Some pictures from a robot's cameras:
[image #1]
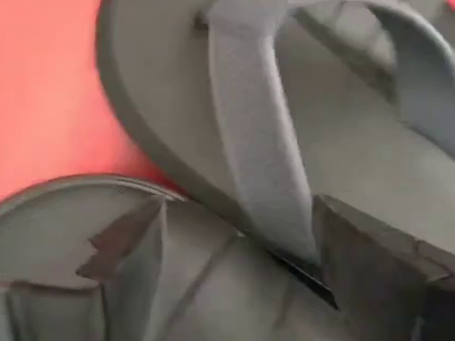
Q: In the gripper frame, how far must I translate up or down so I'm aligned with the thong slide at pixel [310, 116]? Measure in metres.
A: Up: 0.015 meters
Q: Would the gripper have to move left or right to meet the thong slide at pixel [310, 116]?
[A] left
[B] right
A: [B] right
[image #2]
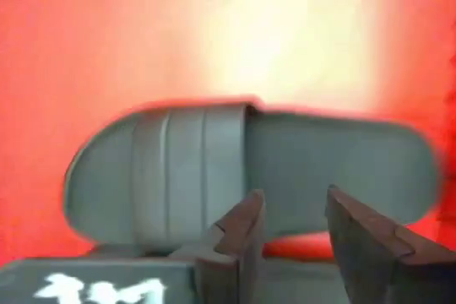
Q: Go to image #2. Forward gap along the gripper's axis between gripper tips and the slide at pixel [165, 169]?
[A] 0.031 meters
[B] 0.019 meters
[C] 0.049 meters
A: [C] 0.049 meters
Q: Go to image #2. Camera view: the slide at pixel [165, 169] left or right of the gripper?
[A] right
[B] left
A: [B] left
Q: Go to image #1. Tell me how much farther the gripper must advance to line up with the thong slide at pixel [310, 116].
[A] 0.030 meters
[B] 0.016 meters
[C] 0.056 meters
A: [C] 0.056 meters
